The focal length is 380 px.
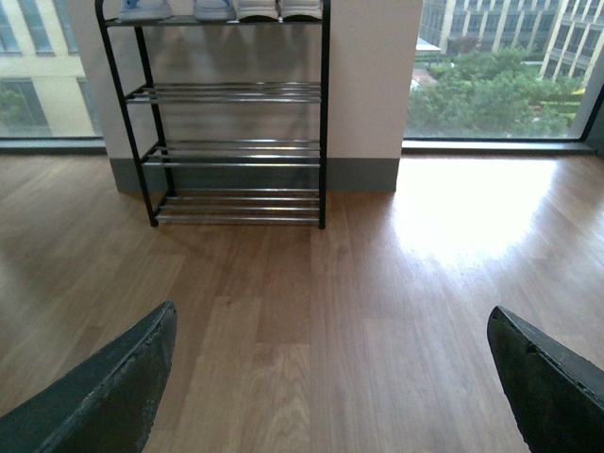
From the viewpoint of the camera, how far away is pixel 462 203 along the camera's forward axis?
1.204 m

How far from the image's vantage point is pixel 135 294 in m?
0.850

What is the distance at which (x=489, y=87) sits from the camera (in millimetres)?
1381

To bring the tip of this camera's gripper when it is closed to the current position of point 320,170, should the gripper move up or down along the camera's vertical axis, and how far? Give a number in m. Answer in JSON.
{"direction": "up", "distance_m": 0.189}

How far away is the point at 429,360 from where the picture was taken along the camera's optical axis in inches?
27.53

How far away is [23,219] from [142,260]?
1.603 feet

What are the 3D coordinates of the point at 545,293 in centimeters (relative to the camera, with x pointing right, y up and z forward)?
(55.3, -14.1, 84.6)

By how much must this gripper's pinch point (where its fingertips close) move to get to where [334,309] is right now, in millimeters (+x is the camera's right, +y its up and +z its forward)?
(62, -146, 712)

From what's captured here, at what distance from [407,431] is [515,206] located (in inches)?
34.46

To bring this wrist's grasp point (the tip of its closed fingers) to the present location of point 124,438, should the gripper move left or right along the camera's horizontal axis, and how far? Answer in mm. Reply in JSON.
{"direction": "left", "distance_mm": 44}

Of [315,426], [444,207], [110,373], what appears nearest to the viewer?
[110,373]

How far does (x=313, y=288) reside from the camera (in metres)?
0.867

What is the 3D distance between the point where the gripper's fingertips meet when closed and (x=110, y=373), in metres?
0.053

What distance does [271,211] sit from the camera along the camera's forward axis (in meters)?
1.157

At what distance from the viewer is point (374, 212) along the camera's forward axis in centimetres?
116.1

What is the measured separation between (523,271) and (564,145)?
34.86 inches

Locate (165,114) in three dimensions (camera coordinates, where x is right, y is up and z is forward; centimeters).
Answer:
(-42.7, 36.3, 116.8)

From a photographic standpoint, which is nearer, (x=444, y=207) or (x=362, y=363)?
(x=362, y=363)

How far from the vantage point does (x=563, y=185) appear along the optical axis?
1.289 meters

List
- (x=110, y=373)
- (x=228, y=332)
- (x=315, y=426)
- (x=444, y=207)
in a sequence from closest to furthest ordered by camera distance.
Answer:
(x=110, y=373) → (x=315, y=426) → (x=228, y=332) → (x=444, y=207)

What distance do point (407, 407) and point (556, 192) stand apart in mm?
1020

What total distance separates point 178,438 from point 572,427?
2.105 ft

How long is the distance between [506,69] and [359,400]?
4.253 ft

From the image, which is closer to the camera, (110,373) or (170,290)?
(110,373)

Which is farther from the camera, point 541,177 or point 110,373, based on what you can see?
point 541,177

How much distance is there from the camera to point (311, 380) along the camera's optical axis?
66.8 cm

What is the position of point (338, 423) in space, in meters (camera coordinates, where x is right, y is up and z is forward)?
(0.058, -0.312, 0.606)
